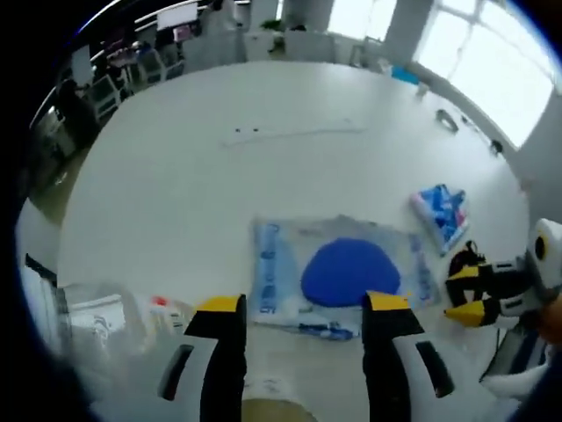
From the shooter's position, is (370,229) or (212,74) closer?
(370,229)

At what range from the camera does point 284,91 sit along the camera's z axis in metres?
0.404

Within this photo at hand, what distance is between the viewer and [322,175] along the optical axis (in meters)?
0.261

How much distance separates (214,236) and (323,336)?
0.157 meters

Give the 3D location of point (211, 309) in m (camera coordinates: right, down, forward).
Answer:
(-0.049, 0.052, 0.086)

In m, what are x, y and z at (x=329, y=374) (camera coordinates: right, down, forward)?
(0.030, 0.157, 0.135)

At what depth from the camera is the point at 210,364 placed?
4.9 centimetres

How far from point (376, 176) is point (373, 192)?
3.7 cm

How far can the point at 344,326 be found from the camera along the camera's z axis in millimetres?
157

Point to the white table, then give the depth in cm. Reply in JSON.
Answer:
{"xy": [263, 167], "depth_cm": 25.5}

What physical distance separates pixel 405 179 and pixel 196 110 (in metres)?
0.459

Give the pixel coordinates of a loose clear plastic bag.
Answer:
(114, 308)

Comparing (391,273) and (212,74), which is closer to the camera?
(391,273)

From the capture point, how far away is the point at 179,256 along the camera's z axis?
176 mm

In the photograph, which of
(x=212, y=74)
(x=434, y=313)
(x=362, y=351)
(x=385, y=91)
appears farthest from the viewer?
(x=385, y=91)

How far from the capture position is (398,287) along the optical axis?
180 millimetres

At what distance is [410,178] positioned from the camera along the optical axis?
0.291 m

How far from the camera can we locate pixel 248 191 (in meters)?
0.231

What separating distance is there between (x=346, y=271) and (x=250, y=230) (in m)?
0.113
